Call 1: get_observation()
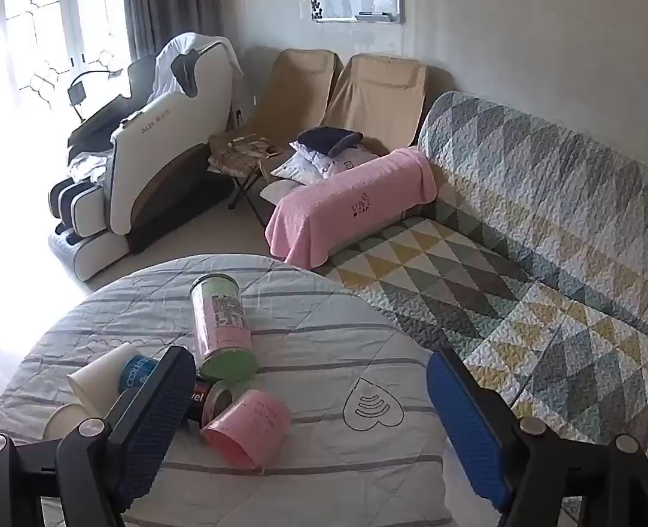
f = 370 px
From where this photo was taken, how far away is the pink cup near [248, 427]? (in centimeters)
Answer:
30 centimetres
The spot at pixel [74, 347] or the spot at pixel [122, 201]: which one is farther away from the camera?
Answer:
the spot at pixel [122, 201]
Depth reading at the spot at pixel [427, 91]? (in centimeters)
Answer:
137 centimetres
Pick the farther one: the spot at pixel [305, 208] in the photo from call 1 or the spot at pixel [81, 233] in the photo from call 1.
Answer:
the spot at pixel [81, 233] in the photo from call 1
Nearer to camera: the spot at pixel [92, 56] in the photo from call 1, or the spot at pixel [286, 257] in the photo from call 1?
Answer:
the spot at pixel [286, 257] in the photo from call 1
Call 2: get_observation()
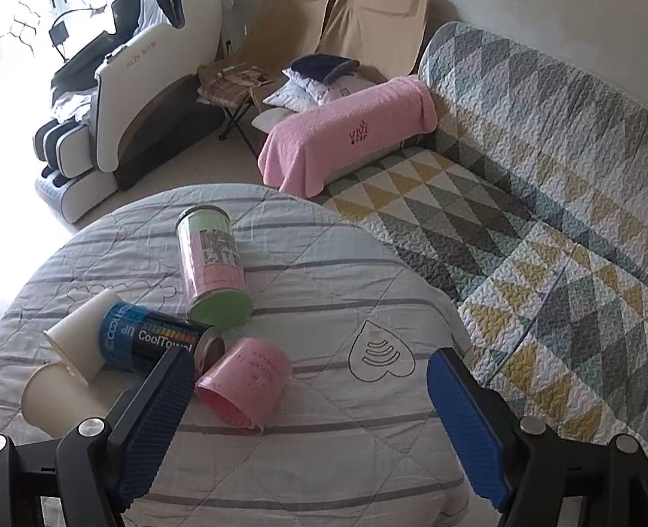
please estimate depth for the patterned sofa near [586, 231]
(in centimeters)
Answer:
90 centimetres
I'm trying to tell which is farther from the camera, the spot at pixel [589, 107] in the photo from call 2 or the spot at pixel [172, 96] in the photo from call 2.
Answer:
the spot at pixel [172, 96] in the photo from call 2
